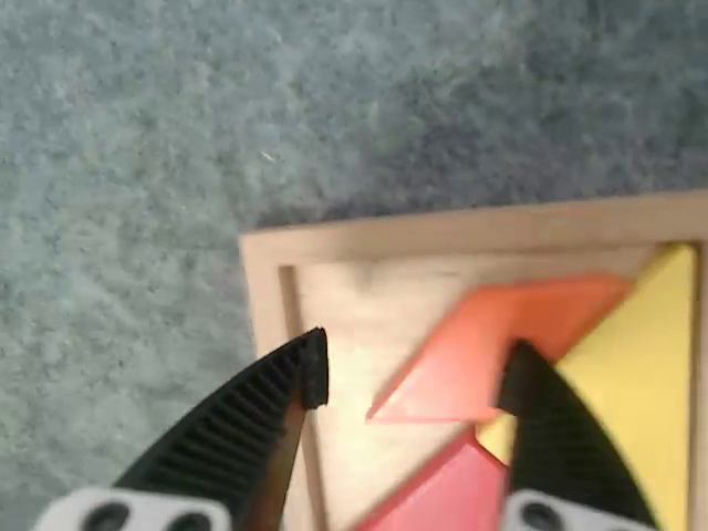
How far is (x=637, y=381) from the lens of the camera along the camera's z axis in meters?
0.135

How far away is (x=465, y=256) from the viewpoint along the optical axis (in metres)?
0.144

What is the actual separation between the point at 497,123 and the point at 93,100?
130mm

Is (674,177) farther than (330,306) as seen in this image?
No

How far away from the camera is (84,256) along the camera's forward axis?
0.187 metres

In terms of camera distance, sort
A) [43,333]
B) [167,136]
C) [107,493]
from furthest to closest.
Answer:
[43,333]
[167,136]
[107,493]

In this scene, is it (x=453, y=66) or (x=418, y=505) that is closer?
(x=453, y=66)

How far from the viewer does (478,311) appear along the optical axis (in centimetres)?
14.5

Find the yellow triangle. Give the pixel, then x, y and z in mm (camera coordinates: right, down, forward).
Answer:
[642, 354], at (77, 25, 133)

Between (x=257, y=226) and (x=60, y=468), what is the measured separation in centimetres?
16.0

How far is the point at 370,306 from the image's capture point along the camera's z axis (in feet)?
0.518

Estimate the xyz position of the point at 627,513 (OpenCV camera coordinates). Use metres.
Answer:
(0.043, 0.039, 0.077)

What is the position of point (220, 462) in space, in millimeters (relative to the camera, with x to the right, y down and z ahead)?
(-22, 35, 87)

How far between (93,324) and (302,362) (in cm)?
11.8

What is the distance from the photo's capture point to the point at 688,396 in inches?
5.31

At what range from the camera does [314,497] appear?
18.1 cm

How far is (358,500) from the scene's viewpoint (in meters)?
0.180

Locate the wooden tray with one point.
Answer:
[443,232]

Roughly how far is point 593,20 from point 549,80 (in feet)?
0.052
